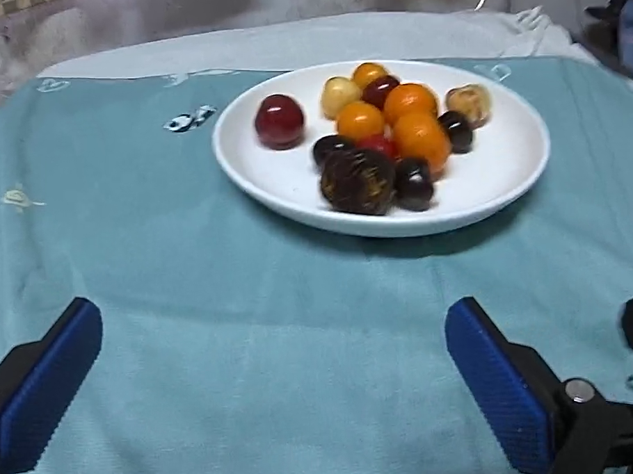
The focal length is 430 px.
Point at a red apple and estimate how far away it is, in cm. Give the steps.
Location: (279, 120)
Edges: (279, 94), (279, 150)
Apparent size = 150 - 94 = 56 px
Real size: about 4.4 cm
Distance from the camera = focal length * real size / apparent size = 430 * 4.4 / 56 = 33.8 cm
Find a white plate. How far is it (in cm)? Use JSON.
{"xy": [502, 169], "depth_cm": 28.2}
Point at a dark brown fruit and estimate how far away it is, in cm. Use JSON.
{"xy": [357, 181], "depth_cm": 23.8}
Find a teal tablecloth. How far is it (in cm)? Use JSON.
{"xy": [168, 266], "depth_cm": 25.4}
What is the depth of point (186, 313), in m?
0.22
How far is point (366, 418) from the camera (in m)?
0.16
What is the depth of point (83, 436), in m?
0.16
